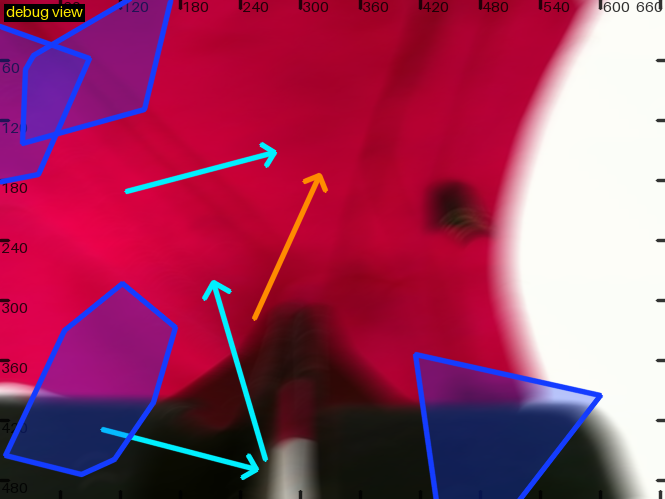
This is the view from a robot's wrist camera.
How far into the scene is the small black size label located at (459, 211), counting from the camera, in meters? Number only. 0.168
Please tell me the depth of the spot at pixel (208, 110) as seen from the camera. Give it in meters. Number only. 0.168
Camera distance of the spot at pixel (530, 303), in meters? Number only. 0.184
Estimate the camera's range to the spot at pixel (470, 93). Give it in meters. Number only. 0.161
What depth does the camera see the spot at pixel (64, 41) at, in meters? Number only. 0.163
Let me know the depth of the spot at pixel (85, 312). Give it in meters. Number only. 0.198
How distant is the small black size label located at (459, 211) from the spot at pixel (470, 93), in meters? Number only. 0.039
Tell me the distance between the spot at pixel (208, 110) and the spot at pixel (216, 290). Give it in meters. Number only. 0.064
